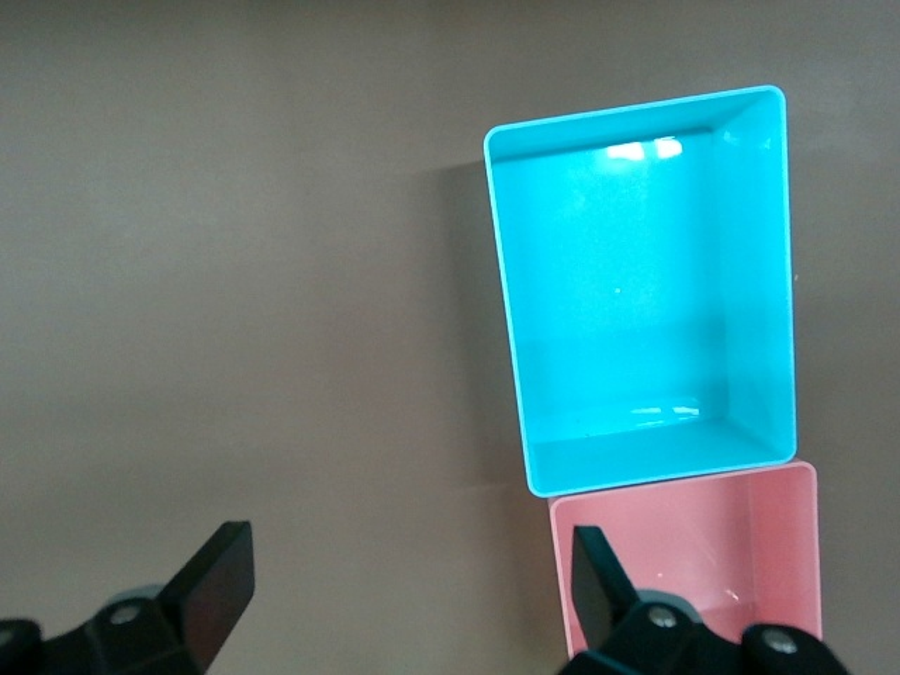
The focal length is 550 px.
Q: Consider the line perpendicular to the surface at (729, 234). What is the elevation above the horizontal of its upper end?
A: 4 degrees
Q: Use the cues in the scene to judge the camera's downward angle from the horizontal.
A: 81 degrees
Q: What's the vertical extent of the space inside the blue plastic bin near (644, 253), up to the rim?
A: 9.8 cm
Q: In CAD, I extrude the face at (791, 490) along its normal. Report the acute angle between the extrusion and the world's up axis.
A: 82 degrees
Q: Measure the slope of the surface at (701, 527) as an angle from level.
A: 0 degrees
